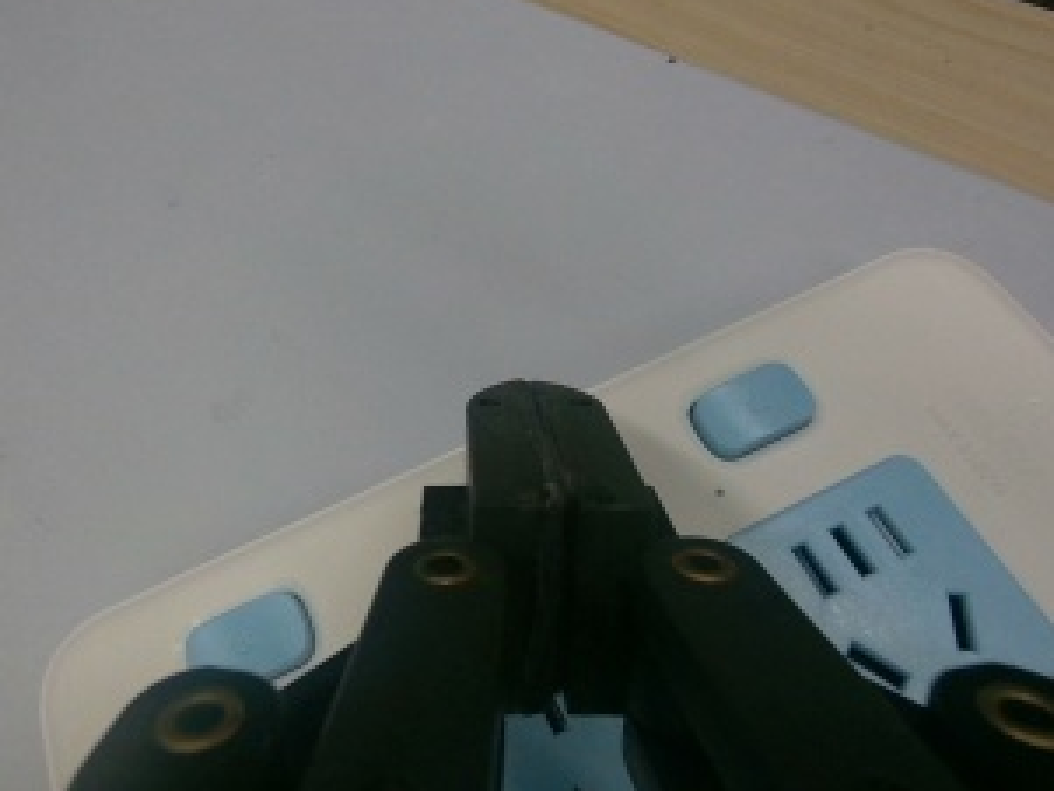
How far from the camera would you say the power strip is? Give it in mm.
116
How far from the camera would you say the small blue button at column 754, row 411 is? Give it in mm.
117
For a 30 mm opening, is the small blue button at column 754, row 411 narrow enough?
Yep
